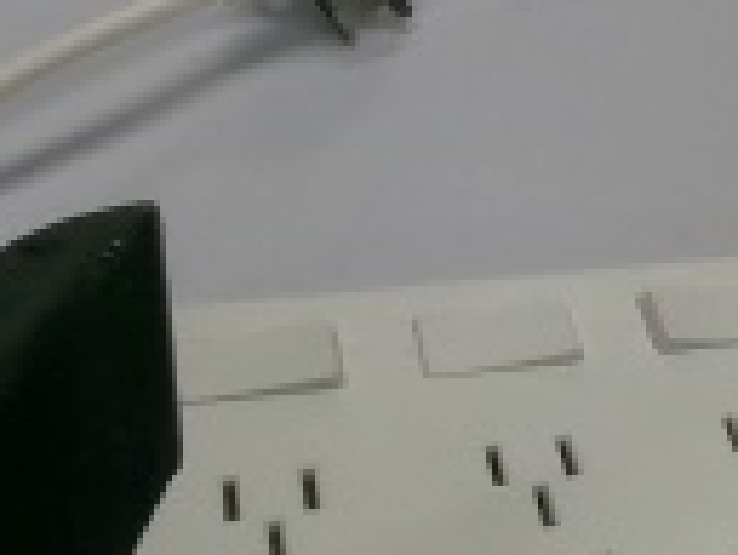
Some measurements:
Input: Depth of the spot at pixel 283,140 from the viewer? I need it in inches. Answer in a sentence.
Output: The spot at pixel 283,140 appears at a camera distance of 11.8 in.
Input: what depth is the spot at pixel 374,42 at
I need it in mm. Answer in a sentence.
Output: The camera sees the spot at pixel 374,42 at a depth of 326 mm.
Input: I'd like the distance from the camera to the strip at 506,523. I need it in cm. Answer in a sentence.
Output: The estimated depth of the strip at 506,523 from the camera is 20.4 cm.
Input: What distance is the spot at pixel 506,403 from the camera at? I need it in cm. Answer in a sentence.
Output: From the lens, the spot at pixel 506,403 is about 22.0 cm away.
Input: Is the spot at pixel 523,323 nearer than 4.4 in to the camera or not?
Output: No.
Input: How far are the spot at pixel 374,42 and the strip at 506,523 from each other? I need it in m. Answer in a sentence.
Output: As the crow flies, the spot at pixel 374,42 to the strip at 506,523 is 0.160 m.
